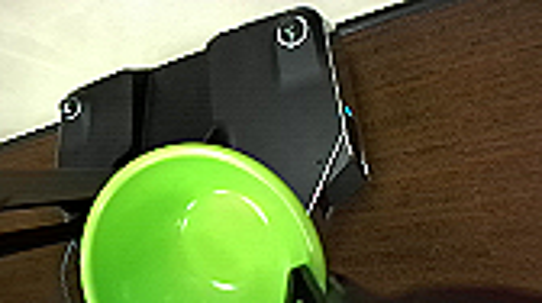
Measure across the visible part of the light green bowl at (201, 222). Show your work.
Actual size ≈ 11.8 cm
Edge pixels: (88, 222), (311, 222)
Size in the image = 311 − 88 = 223 px
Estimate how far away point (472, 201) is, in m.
0.625
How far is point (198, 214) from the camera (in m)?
0.179
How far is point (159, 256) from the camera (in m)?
0.170
